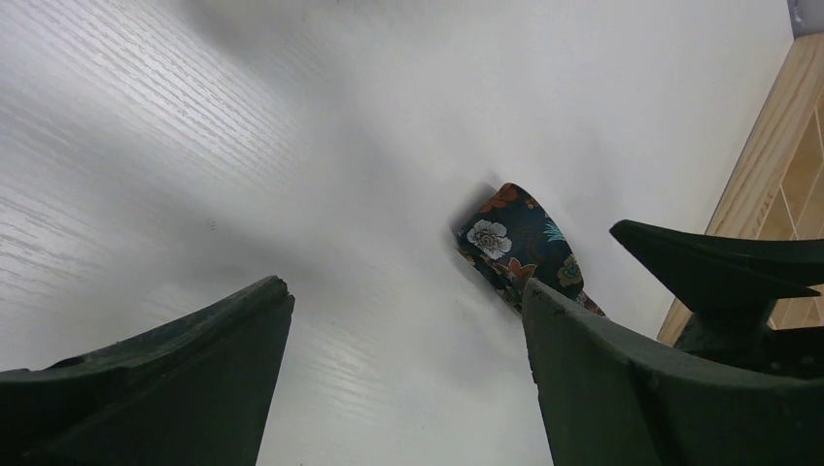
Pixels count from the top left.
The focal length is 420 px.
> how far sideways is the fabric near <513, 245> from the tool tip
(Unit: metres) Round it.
Right 0.06 m
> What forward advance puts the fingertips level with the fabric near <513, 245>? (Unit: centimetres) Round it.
7 cm
